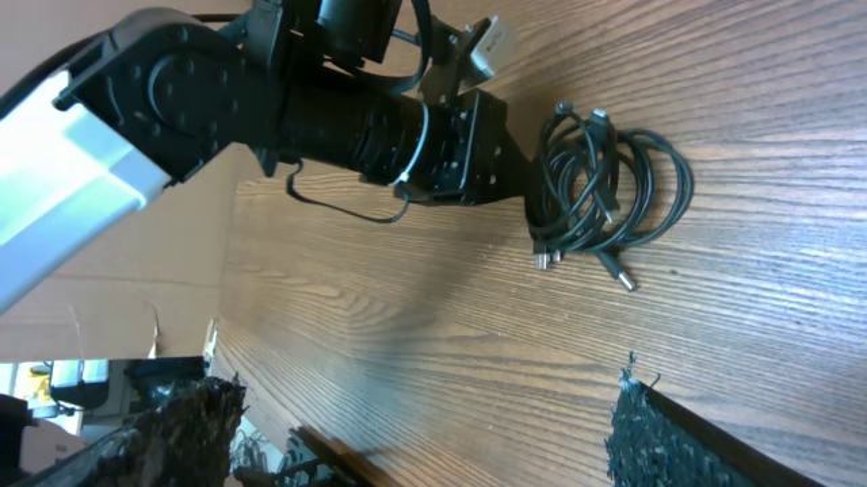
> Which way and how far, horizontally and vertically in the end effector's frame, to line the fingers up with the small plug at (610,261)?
right by 131 millimetres, down by 76 millimetres
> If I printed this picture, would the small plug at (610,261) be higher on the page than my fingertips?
yes
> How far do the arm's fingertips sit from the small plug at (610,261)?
264 millimetres
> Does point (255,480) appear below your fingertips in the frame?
yes
